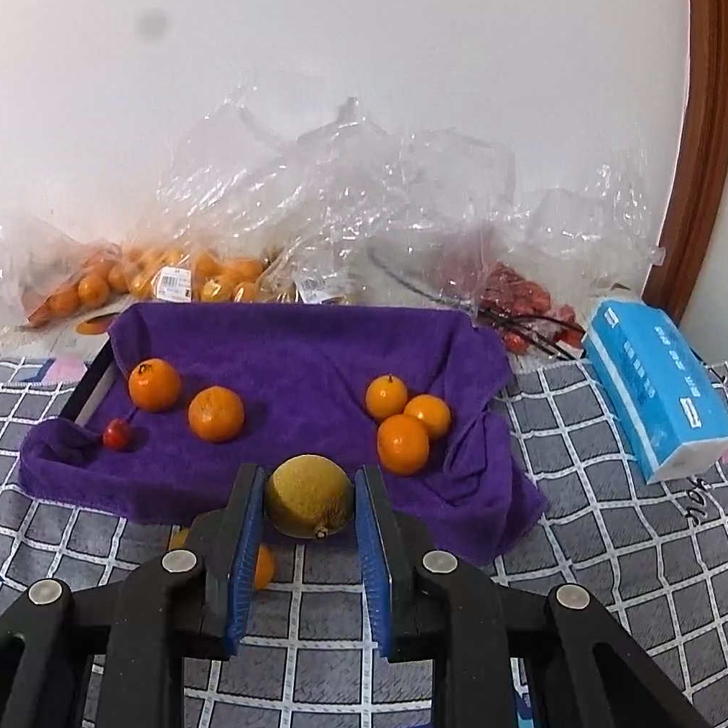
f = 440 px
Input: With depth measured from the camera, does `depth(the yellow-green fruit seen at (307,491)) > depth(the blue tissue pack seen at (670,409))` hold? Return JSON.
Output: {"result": "no"}
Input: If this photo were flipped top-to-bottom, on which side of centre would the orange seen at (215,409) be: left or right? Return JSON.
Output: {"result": "left"}
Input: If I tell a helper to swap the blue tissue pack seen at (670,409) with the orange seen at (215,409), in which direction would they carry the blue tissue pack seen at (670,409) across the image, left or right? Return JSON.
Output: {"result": "left"}
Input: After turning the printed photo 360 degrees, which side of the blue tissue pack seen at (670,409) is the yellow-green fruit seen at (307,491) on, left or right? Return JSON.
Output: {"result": "left"}
